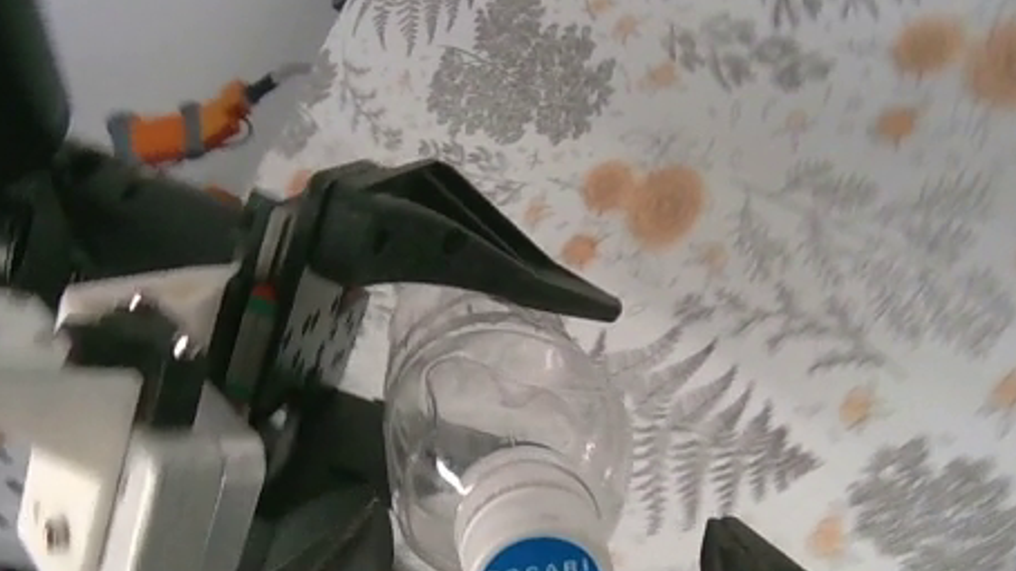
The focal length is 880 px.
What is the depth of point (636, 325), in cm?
46.5
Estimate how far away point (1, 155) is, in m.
0.211
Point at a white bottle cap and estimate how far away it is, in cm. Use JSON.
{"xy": [531, 534], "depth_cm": 16.8}
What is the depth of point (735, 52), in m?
0.461
